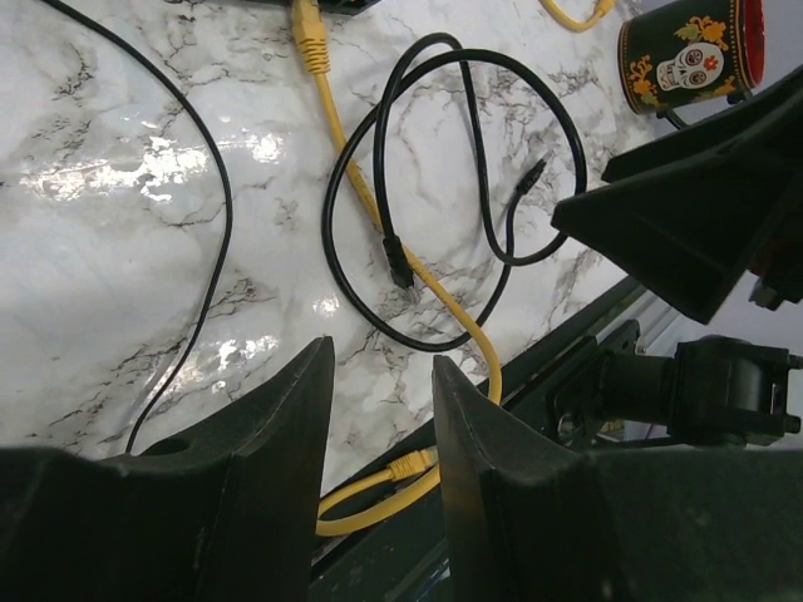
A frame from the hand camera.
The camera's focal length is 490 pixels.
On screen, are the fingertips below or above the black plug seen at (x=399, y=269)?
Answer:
below
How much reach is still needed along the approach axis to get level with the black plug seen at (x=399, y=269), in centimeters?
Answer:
11
